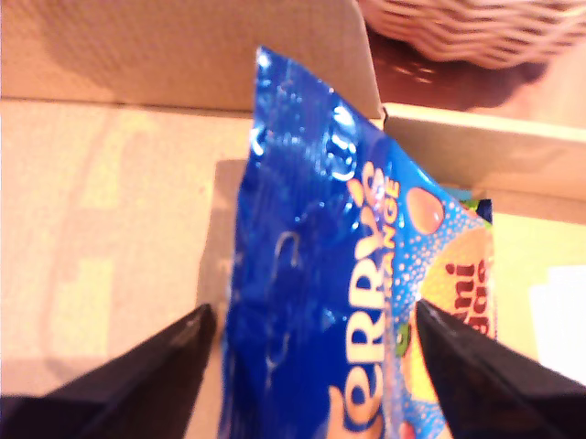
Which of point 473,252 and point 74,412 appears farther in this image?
point 473,252

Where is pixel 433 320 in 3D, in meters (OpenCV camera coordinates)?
(0.038, 0.027, 0.116)

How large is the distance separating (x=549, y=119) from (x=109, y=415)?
0.249 m

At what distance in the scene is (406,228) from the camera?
5.20 inches

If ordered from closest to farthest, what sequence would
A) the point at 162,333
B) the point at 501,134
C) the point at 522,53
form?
the point at 162,333 < the point at 501,134 < the point at 522,53

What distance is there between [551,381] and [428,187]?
71 mm

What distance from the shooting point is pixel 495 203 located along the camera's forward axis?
0.711 feet

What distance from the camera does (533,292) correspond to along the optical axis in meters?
0.211

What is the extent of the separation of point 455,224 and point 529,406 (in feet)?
0.249

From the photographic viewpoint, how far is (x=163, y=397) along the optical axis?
98mm

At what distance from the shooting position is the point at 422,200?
0.445 ft

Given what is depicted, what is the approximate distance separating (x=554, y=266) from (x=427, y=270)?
0.388ft

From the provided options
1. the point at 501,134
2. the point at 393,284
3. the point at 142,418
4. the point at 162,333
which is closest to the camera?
the point at 142,418

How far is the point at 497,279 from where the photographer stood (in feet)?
0.687

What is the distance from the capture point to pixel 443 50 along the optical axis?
189mm

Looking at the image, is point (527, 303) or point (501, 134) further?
point (527, 303)

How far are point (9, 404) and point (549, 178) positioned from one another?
0.696ft

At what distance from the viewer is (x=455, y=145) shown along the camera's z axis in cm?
16.5

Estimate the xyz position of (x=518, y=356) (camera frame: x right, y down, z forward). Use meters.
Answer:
(0.049, 0.029, 0.093)

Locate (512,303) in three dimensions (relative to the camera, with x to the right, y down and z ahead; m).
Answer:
(0.107, 0.039, 0.208)

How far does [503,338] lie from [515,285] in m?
0.028

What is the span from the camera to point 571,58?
0.238 meters

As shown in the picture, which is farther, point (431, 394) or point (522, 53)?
point (522, 53)
